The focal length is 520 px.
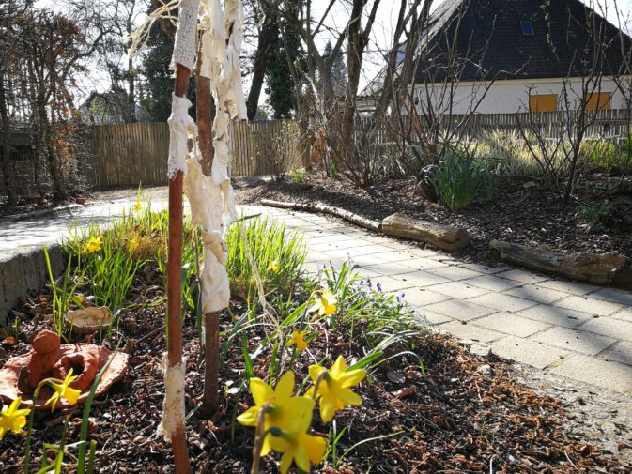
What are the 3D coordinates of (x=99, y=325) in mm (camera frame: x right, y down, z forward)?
(-795, 323, 1910)

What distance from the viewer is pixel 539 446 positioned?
1.74 meters

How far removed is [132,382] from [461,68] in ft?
21.4

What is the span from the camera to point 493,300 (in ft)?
11.9

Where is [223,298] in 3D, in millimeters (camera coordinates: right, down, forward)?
(-220, 147, 1237)

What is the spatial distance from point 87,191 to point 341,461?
12615mm

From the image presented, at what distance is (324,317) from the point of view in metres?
2.21

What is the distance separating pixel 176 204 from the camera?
0.95 meters

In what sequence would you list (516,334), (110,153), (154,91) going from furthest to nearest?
(154,91) → (110,153) → (516,334)

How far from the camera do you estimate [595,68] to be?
5527mm

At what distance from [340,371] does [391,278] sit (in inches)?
131

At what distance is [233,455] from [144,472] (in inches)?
8.7

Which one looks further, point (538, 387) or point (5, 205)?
point (5, 205)

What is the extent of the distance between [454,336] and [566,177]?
404cm

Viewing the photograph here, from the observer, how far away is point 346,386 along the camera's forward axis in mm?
791

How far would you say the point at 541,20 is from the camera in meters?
18.1

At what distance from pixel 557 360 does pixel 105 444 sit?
2.09 metres

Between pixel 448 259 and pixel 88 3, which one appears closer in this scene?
pixel 448 259

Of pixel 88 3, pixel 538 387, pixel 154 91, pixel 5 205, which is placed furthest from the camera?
pixel 154 91

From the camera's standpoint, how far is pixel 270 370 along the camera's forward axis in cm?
156

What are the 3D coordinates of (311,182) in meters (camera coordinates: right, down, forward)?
(-0.08, -0.94, 8.99)

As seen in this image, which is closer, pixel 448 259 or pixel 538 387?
pixel 538 387

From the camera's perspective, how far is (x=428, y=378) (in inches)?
81.9
